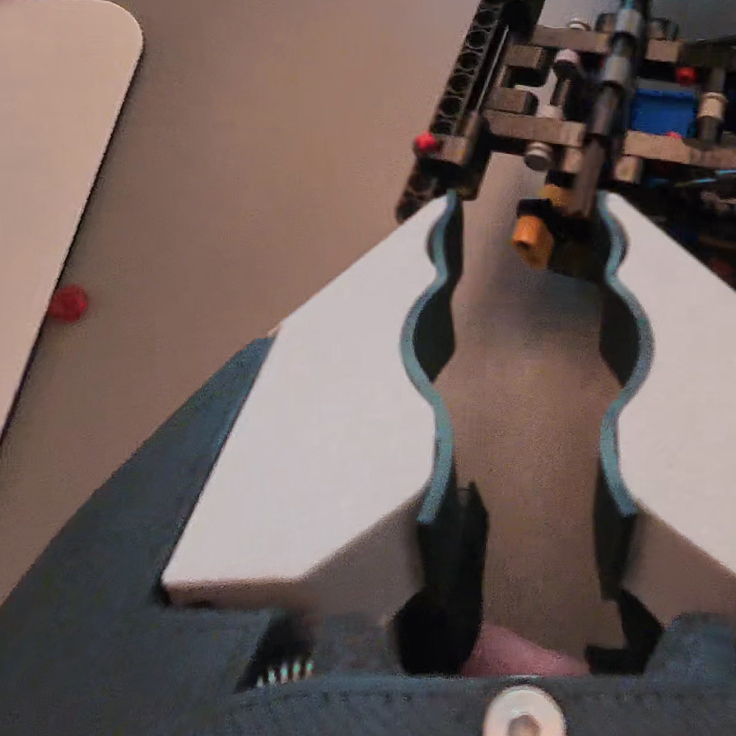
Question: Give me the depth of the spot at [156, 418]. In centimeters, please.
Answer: It's roughly 21.8 cm from the lens.

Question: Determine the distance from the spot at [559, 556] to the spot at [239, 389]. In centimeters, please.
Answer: Around 11.9 cm.

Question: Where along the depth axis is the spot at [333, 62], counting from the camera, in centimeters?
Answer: Its depth is about 25.3 cm.

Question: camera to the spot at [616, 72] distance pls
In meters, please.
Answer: Looks like 0.144 m.

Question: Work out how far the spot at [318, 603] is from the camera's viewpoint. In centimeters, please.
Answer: 7.0 cm from the camera.

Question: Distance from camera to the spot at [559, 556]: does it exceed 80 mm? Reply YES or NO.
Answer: YES.

